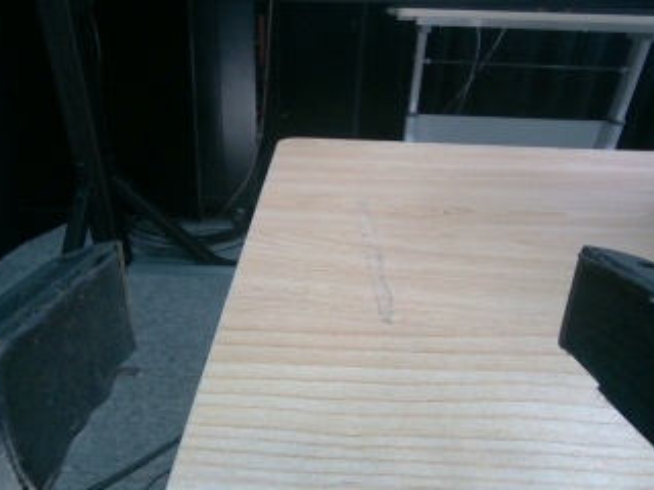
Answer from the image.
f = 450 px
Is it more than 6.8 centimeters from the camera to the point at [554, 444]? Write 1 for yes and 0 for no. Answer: 1
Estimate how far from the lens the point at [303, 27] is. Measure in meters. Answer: 1.664 meters
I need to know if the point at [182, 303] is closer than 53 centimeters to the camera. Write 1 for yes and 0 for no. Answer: 0
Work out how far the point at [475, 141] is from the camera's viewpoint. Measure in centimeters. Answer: 179.1 centimeters
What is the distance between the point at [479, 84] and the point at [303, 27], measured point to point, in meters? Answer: 0.784 meters
